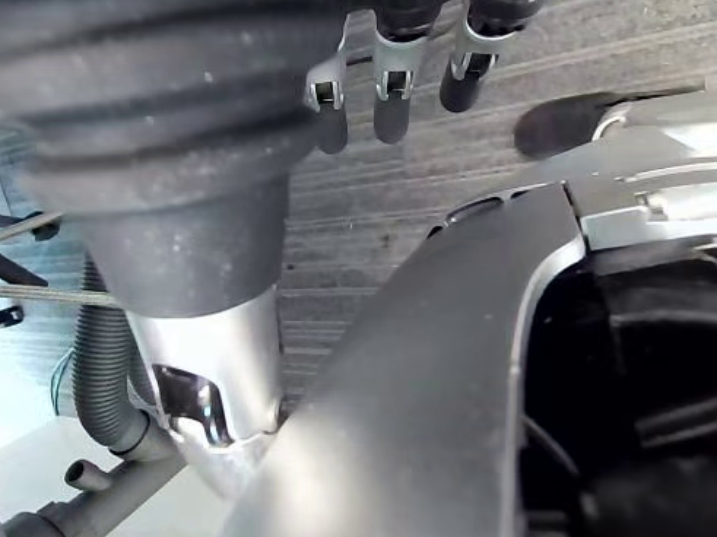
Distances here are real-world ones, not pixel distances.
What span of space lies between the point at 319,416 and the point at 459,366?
0.021 m

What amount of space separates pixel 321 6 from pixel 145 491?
21.32 inches

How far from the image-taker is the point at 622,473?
0.076 meters

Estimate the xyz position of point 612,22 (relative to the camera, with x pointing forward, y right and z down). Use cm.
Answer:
(53.3, 27.6, -27.1)

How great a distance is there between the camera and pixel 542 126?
1.833 ft

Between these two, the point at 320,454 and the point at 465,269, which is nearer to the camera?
the point at 320,454

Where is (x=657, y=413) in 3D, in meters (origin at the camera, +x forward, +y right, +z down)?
(0.087, 0.053, 0.026)

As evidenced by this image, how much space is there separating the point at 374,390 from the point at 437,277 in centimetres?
2.9

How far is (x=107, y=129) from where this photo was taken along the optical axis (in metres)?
0.039

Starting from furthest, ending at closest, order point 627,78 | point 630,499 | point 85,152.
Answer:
point 627,78 → point 630,499 → point 85,152

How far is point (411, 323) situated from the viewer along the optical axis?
2.94 inches

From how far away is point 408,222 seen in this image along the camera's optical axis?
2.114 feet

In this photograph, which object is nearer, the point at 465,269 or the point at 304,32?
the point at 304,32

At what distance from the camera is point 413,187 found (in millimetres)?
633

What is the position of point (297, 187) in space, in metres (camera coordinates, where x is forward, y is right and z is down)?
(0.684, -0.096, -0.126)

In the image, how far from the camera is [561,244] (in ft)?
0.280

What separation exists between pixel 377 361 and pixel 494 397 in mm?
18

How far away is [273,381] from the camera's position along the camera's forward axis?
0.202 feet

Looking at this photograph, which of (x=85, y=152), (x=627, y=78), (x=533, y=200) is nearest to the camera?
(x=85, y=152)

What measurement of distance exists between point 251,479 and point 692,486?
2.65 inches

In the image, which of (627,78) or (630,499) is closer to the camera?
(630,499)

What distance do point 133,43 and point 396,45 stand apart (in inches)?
4.65

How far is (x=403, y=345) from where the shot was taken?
0.231 ft
